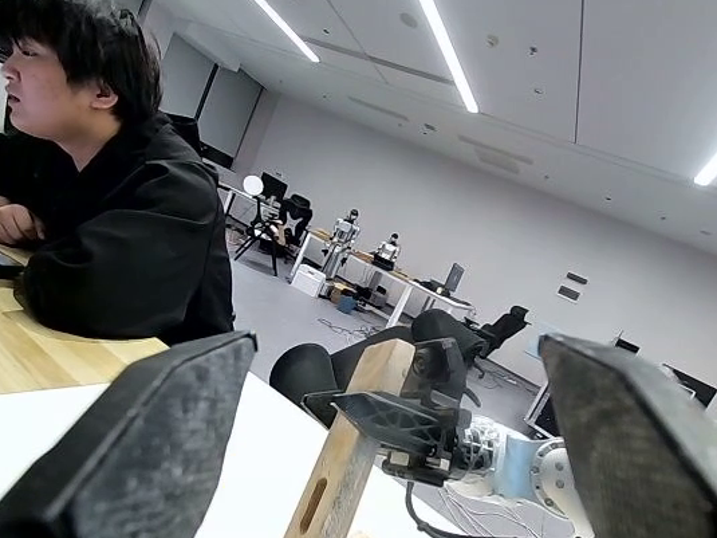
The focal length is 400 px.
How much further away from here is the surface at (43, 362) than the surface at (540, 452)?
0.208 meters

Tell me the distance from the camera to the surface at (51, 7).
0.665 meters

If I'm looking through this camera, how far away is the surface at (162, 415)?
0.062 meters

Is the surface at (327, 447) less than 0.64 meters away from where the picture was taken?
yes

